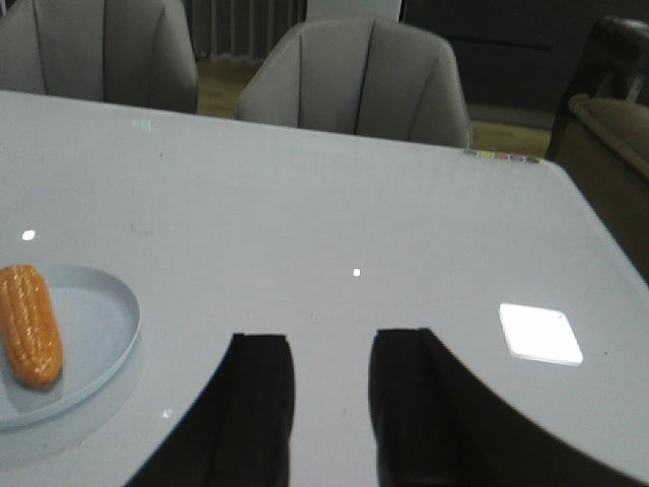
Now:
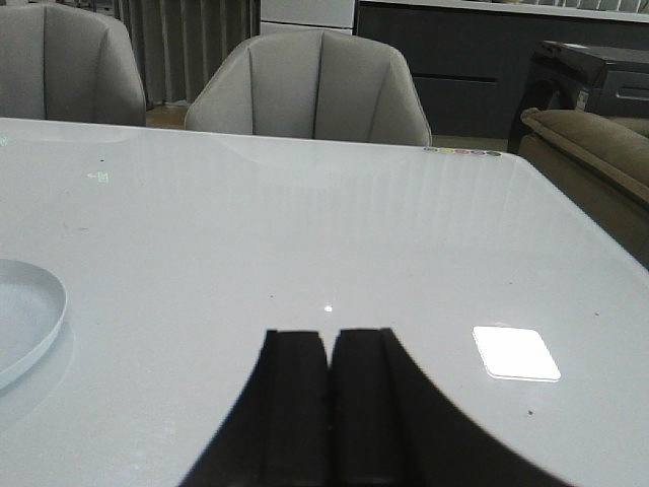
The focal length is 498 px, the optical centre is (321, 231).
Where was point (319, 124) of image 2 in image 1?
[363, 113]
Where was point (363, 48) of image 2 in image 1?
[412, 39]
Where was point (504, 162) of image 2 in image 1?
[539, 169]
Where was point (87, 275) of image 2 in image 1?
[155, 280]
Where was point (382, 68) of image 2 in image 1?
[430, 62]
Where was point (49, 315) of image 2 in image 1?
[126, 319]
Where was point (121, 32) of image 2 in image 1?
[177, 9]
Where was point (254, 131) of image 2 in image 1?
[299, 118]
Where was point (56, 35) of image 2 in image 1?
[115, 9]
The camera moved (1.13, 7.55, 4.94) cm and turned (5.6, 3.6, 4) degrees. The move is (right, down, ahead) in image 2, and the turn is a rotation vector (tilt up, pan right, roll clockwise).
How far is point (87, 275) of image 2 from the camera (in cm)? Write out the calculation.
Match in image 1: (155, 280)
Lens distortion: small
Corrected for the turn = (155, 280) rotated by (-5.6, -3.6, -4) degrees = (122, 345)
Disparity in y = 345 - 275 = 70 px
Pixels from centre = 345 - 231 = 114 px
Depth = (focal length · move down - pixels from centre · move ahead) / disparity = (498 · 7.55 - 114 · 4.94) / 70 = (3759.9 - 563.16) / 70 = 3196.74 / 70 = 45.7 cm
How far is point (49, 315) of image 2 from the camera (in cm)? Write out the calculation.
Match in image 1: (126, 319)
Lens distortion: small
Corrected for the turn = (126, 319) rotated by (-5.6, -3.6, -4) degrees = (92, 389)
Disparity in y = 389 - 315 = 74 px
Pixels from centre = 389 - 231 = 158 px
Depth = (focal length · move down - pixels from centre · move ahead) / disparity = (498 · 7.55 - 158 · 4.94) / 74 = (3759.9 - 780.52) / 74 = 2979.38 / 74 = 40.3 cm
